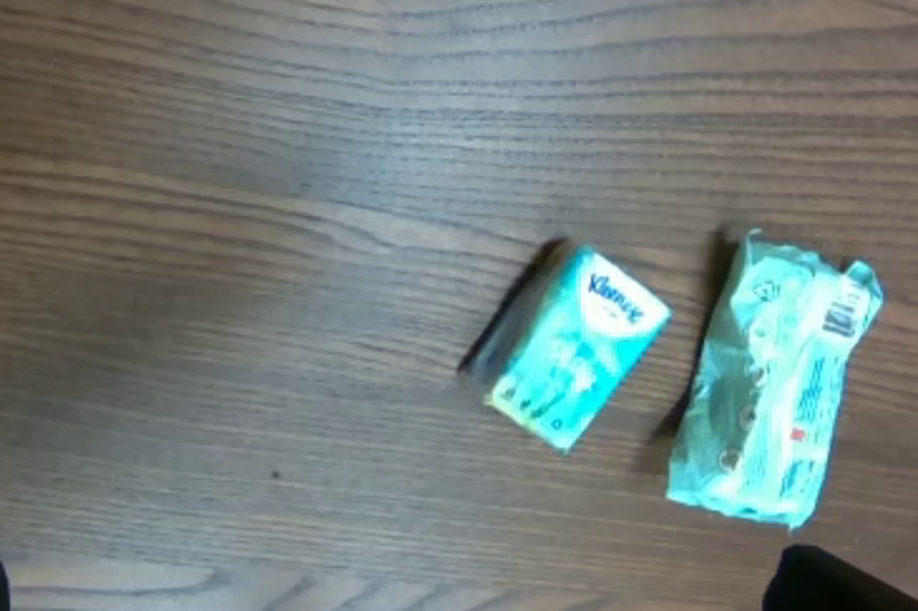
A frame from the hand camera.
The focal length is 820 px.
**Question:** Forward gap along the approach axis between gripper tips and the teal packet at pixel (796, 310) (inches)? Digits only.
**Answer:** 9.2

**Question:** Tell me which way, left or right, the TCP should go for the teal packet at pixel (796, 310).
**Answer:** right

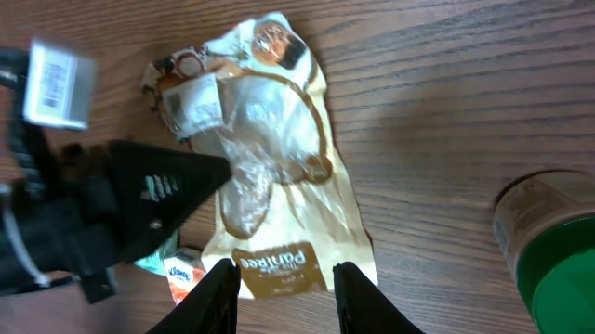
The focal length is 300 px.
**Question:** Forward gap along the approach axis between gripper tips and the white paper label at pixel (191, 98) (inches)? Digits only.
**Answer:** 6.2

**Question:** Tell me which way, left or right, the TCP should go for the white paper label at pixel (191, 98).
**Answer:** left

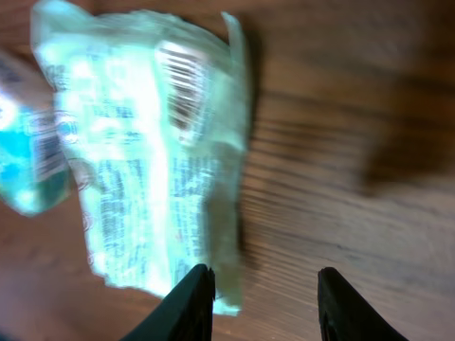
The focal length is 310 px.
**Question:** Forward gap along the approach axis between gripper tips and the black barcode at pixel (184, 69) (inches)? Digits only.
**Answer:** 0.8

**Question:** Tell me which way, left or right, the TCP should go for the small teal packet at pixel (20, 165).
**Answer:** left

